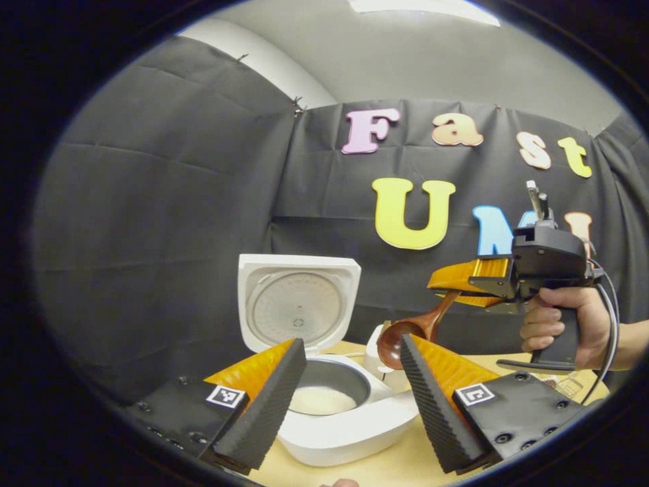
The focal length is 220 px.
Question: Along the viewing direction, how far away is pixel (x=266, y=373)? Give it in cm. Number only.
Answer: 9.6

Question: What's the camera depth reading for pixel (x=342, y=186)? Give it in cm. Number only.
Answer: 100.2

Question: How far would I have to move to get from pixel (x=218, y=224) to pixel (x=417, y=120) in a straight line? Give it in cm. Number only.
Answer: 111.2

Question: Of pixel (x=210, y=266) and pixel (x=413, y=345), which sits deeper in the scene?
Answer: pixel (x=210, y=266)

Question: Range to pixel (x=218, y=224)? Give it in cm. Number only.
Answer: 84.3

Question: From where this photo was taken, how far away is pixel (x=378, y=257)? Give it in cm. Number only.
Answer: 88.9

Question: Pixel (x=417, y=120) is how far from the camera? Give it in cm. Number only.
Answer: 86.8

